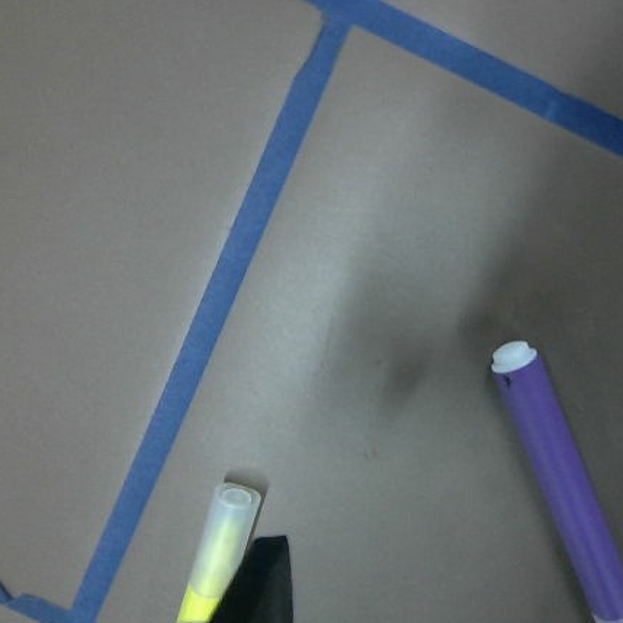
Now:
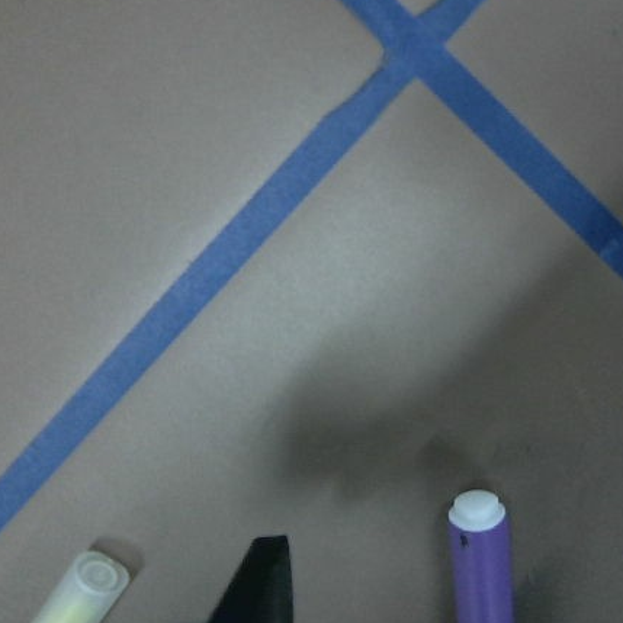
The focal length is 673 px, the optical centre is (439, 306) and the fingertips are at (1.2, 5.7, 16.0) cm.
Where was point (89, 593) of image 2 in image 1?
[234, 509]
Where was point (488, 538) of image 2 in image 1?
[529, 375]
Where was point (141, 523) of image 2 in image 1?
[257, 450]
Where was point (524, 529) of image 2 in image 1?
[559, 364]
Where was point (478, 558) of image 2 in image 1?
[524, 392]
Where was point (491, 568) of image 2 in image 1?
[539, 397]
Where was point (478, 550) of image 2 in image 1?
[521, 386]
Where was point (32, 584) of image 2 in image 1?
[188, 523]
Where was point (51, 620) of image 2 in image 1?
[211, 542]
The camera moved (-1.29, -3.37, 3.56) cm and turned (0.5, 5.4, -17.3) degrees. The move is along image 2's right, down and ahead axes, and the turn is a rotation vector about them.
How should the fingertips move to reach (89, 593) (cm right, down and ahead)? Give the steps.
Same point in image 1: (234, 509)
Lens distortion: small
Without the rotation = (234, 509) rotated by (-0.5, -5.4, 17.3) degrees = (108, 440)
Disparity in y = 440 - 593 = -153 px
Pixels from centre = 440 - 306 = 134 px
Depth = (focal length * move down - pixels from centre * move ahead) / disparity = (673 * (-3.37) - 134 * 3.56) / (-153) = (-2268.01 - 477.04) / (-153) = -2745.05 / (-153) = 17.9 cm
Right of the camera = (x - centre x) * depth / focal length = (89 - 439) * 17.9 / 673 = -9.3 cm
Down from the camera = (y - centre y) * depth / focal length = (593 - 306) * 17.9 / 673 = 7.6 cm
From the fingertips = (right, down, depth) - fingertips = (-9.3, 7.6, 17.9) - (1.2, 5.7, 16.0) = (-10.5, 1.9, 1.9) cm
Would closing now pinch that exact spot? no
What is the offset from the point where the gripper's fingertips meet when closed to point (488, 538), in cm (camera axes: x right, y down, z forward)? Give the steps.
Same point in image 1: (529, 375)
Lens distortion: small
Without the rotation = (529, 375) rotated by (-0.5, -5.4, 17.3) degrees = (441, 394)
Disparity in y = 394 - 538 = -144 px
Pixels from centre = 394 - 306 = 88 px
Depth = (focal length * move down - pixels from centre * move ahead) / disparity = (673 * (-3.37) - 88 * 3.56) / (-144) = (-2268.01 - 313.28) / (-144) = -2581.29 / (-144) = 17.9 cm
Right of the camera = (x - centre x) * depth / focal length = (488 - 439) * 17.9 / 673 = 1.3 cm
Down from the camera = (y - centre y) * depth / focal length = (538 - 306) * 17.9 / 673 = 6.2 cm
From the fingertips = (right, down, depth) - fingertips = (1.3, 6.2, 17.9) - (1.2, 5.7, 16.0) = (0.1, 0.5, 1.9) cm
Would closing now pinch that exact spot? no
